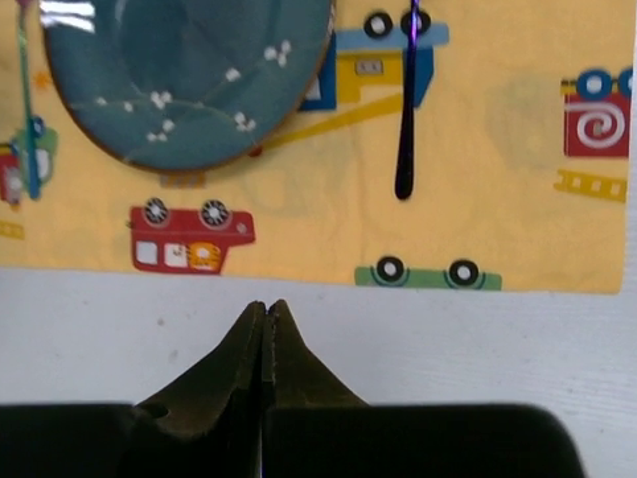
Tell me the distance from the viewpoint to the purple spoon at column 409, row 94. 330 mm
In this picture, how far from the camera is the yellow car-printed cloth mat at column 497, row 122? 320 mm
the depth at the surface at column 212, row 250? 375 mm
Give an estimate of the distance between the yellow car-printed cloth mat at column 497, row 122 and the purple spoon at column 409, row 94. 56 mm
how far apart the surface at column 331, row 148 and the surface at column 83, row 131 174 mm
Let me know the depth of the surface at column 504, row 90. 317 mm
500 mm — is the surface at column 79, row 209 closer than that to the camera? yes
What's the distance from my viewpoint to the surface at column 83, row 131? 357 mm
